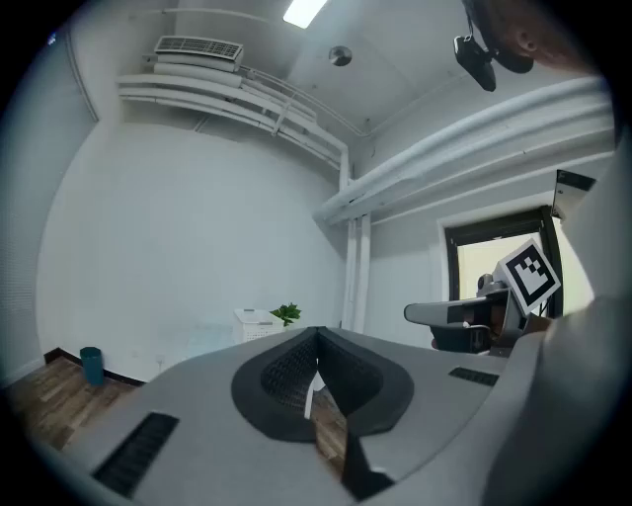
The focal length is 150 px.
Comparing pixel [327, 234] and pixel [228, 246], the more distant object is pixel [327, 234].
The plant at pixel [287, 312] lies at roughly 4 ft from the camera.
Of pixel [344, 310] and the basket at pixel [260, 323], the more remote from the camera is pixel [344, 310].
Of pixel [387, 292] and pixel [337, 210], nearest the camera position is pixel [387, 292].
